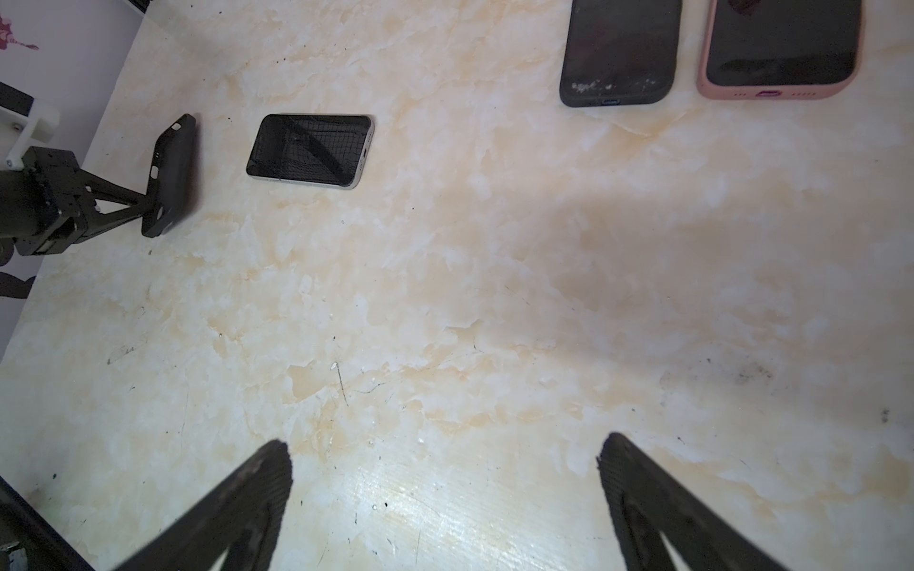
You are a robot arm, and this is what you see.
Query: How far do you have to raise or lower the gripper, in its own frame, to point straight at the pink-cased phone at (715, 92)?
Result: 9.1 centimetres up
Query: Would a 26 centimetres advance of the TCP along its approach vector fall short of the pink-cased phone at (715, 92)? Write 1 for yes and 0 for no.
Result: 0
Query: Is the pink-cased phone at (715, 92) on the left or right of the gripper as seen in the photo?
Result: right
